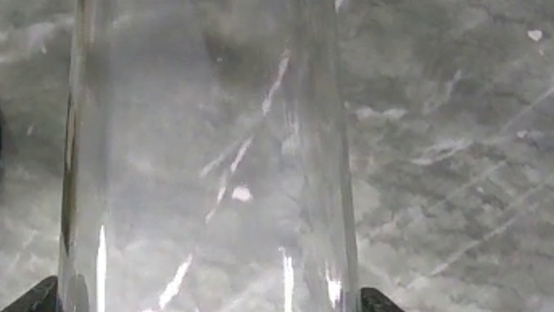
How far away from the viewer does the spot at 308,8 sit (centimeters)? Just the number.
15

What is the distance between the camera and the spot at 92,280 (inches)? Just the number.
5

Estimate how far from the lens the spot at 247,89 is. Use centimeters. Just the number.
13

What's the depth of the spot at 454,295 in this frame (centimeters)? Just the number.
26

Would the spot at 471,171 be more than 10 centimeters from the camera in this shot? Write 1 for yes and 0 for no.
1

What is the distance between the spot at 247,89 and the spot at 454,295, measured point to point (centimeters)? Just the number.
16

